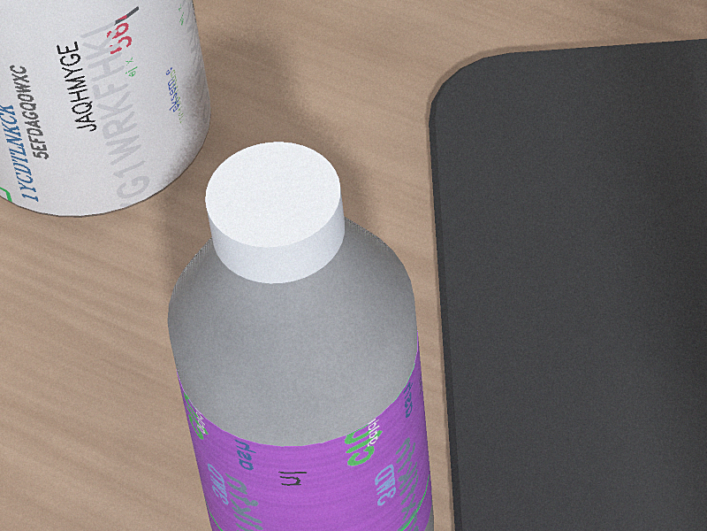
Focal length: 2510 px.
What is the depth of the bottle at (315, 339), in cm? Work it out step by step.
Physical size ≈ 5.7 cm
Opposite edges: (173, 352), (416, 330)
Apparent size = sqrt((416 - 173)^2 + (352 - 330)^2) = 244 px
Distance from the camera = focal length * physical size / apparent size = 2510 * 5.7 / 244 = 58.6 cm
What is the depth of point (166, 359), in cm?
70.3
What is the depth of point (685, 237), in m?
0.703
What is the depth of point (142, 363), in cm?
70.3
